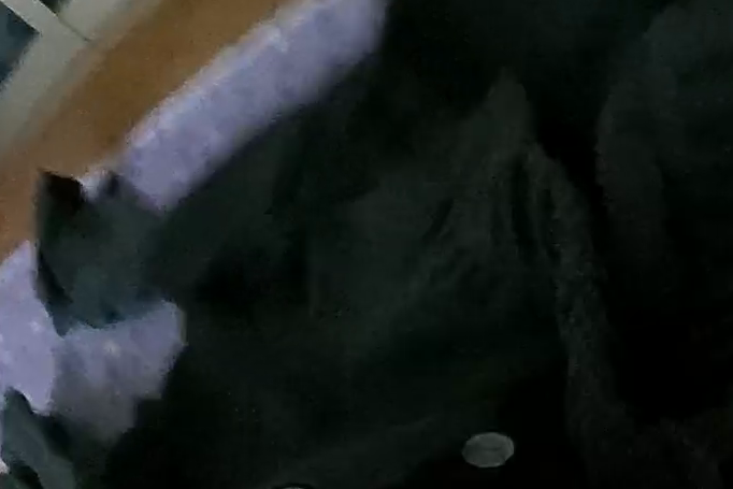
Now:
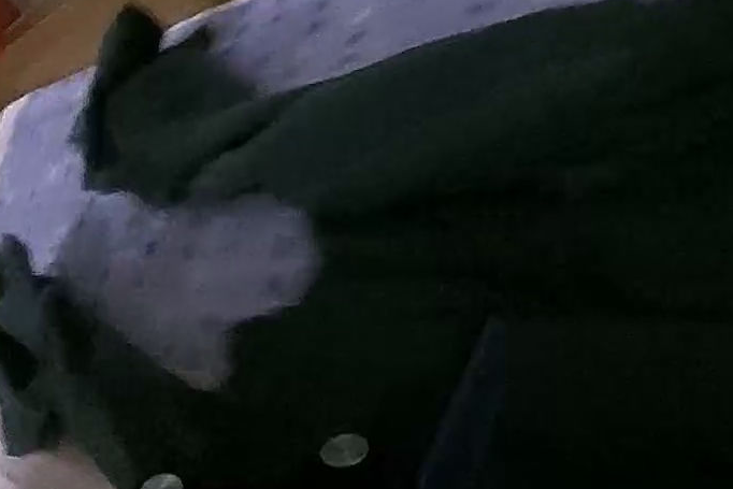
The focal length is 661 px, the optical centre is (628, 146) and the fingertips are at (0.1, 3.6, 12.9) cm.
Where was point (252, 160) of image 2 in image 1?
[153, 273]
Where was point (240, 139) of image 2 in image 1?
[142, 265]
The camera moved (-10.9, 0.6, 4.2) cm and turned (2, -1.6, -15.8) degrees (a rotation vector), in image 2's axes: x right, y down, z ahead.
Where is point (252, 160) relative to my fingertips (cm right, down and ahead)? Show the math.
In image 1: (153, 273)
Lens distortion: too large to triangulate
Depth: about 27.9 cm
Right of the camera: about -18.0 cm
Down from the camera: about 0.7 cm
Offset = (right, down, depth) - fingertips = (-18.0, 0.7, 27.9) - (0.1, 3.6, 12.9) = (-18.1, -2.9, 15.0) cm
Is that point where the fingertips would close? no
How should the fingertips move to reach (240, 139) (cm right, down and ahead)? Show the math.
In image 1: (142, 265)
Lens distortion: too large to triangulate
Depth: about 29.2 cm
Right of the camera: about -19.6 cm
Down from the camera: about -0.4 cm
Offset = (right, down, depth) - fingertips = (-19.6, -0.4, 29.2) - (0.1, 3.6, 12.9) = (-19.7, -4.0, 16.3) cm
Is that point where the fingertips would close? no
